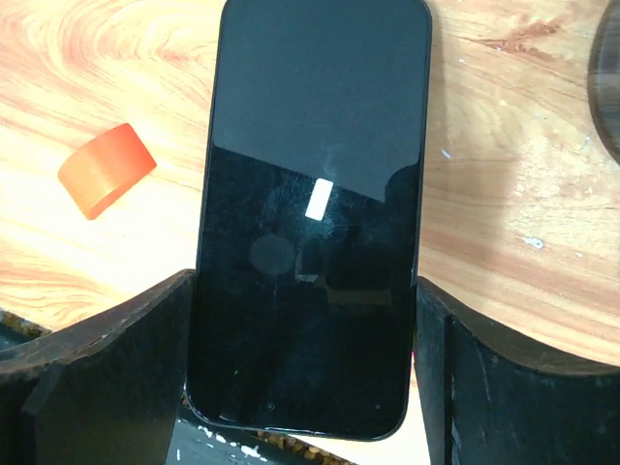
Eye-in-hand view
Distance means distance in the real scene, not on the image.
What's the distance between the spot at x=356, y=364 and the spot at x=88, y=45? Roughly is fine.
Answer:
Around 0.18 m
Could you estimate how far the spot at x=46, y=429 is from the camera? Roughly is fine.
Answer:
Around 0.07 m
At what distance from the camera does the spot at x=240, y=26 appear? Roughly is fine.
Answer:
Around 0.13 m
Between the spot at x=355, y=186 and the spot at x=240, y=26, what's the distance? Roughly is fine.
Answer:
Around 0.06 m
